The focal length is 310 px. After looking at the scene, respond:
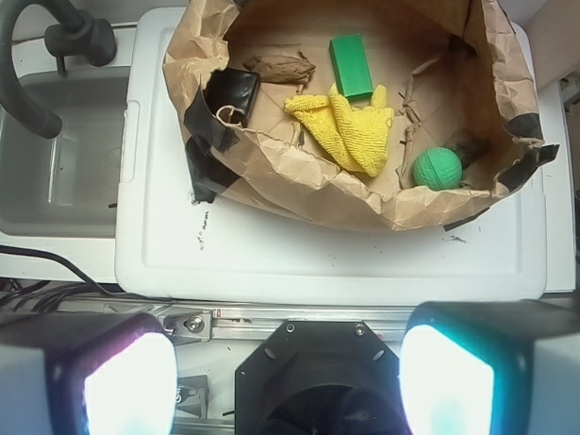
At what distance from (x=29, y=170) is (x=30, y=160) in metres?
0.011

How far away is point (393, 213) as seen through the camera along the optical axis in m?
0.188

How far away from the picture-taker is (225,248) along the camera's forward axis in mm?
288

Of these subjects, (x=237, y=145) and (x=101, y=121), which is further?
(x=101, y=121)

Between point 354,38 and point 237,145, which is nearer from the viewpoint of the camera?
point 237,145

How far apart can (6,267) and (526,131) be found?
0.478 meters

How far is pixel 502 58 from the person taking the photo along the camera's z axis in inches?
7.86

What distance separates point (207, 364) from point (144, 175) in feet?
0.620

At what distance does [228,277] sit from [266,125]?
0.147m

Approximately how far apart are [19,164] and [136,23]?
20.6 centimetres

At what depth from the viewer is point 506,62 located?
199 mm

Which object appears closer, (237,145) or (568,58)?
(237,145)

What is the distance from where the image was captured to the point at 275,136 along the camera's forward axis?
0.296 m

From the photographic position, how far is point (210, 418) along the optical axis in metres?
0.274

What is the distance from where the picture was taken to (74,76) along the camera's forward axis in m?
0.324

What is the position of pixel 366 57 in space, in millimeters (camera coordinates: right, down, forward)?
(76, -159, 307)

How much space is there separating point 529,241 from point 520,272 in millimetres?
32

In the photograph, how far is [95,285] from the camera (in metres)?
0.295

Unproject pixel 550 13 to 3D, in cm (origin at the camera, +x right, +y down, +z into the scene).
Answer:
(25.8, -20.2, 27.5)

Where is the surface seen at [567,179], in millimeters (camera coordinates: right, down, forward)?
(282, -39, 299)

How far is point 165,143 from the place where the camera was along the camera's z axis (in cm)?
29.8
